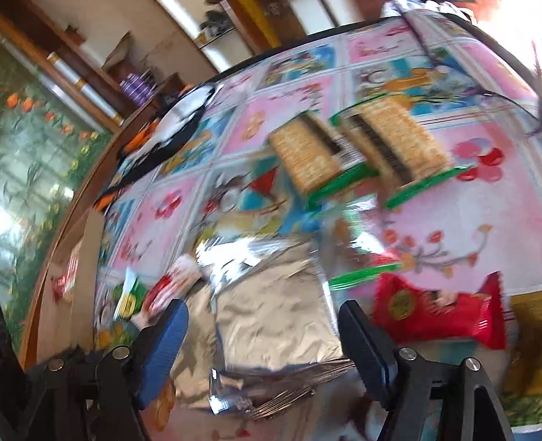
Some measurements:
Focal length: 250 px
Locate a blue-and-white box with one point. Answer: blue-and-white box not found
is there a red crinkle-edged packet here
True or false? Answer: true
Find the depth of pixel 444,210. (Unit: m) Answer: 0.118 metres
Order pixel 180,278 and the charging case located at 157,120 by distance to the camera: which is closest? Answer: can't see any charging case
